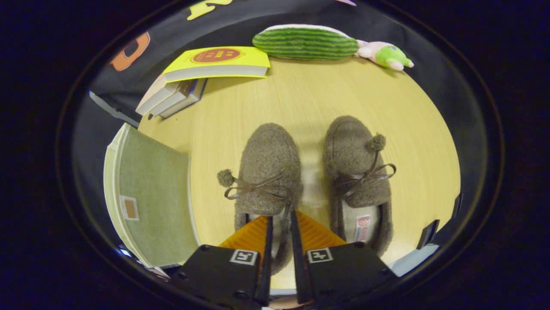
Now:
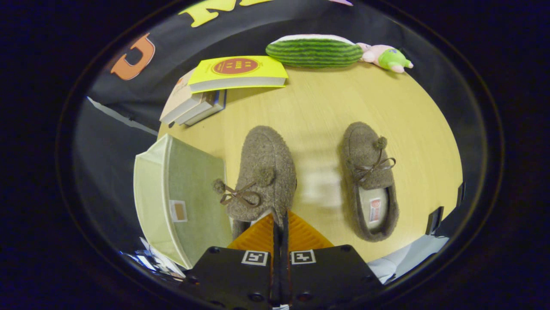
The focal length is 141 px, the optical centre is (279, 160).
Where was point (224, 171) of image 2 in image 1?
[187, 168]
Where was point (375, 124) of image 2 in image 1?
[368, 122]
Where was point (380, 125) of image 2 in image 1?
[373, 124]
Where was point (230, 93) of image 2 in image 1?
[209, 84]
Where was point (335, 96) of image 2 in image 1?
[322, 88]
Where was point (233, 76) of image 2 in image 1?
[209, 64]
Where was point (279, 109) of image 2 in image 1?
[254, 100]
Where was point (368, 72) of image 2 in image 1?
[363, 67]
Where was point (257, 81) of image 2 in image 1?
[235, 70]
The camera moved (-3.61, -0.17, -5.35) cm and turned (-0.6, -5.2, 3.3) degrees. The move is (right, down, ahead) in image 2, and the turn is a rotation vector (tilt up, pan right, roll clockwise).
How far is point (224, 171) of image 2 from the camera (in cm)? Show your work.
Same point in image 1: (187, 168)
Lens distortion: too large to triangulate
Depth ≈ 31.2 cm
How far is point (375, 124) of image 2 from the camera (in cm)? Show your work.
Same point in image 1: (368, 122)
Lens distortion: too large to triangulate
Depth ≈ 25.4 cm
